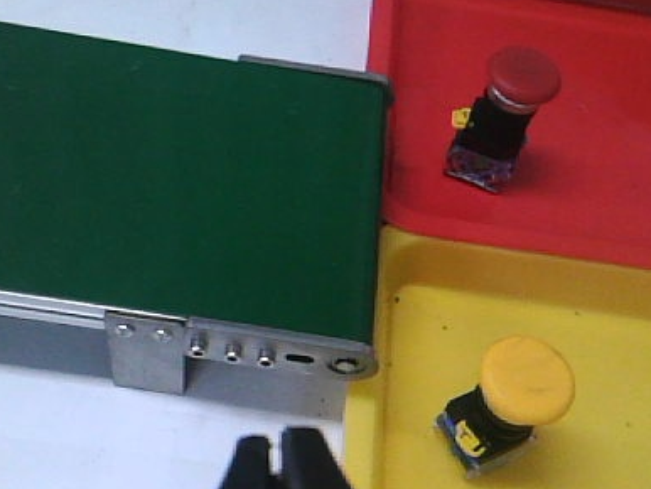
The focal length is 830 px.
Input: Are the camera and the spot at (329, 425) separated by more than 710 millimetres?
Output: No
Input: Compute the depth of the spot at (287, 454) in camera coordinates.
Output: About 105 millimetres
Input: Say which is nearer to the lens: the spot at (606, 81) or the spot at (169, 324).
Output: The spot at (169, 324)
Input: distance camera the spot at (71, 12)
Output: About 517 millimetres
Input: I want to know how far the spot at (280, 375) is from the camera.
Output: About 398 millimetres
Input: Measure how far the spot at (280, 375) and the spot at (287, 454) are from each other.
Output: About 296 millimetres
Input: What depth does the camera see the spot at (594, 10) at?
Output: About 574 millimetres
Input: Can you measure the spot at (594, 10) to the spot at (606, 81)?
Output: About 63 millimetres
